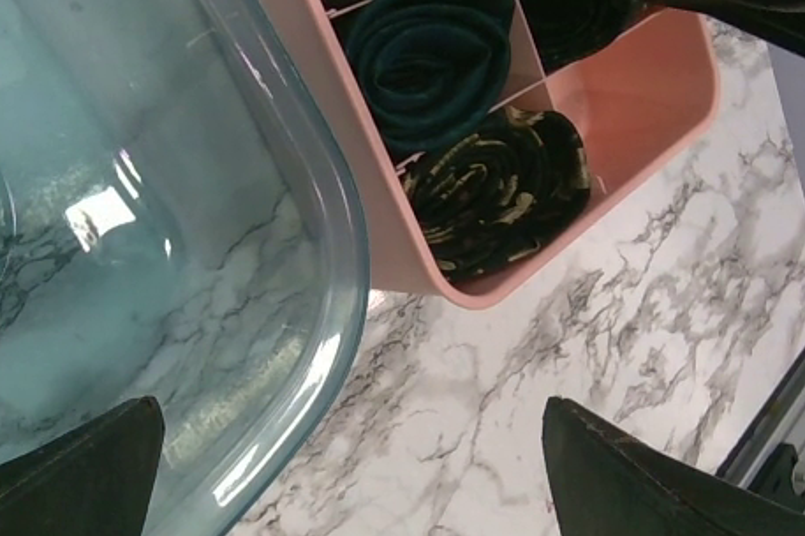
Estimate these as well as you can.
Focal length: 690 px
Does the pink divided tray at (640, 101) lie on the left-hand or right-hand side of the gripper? Right.
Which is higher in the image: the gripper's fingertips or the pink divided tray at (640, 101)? The pink divided tray at (640, 101).
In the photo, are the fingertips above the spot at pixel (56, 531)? Yes.
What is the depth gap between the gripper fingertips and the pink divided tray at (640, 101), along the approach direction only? 27.6 centimetres.
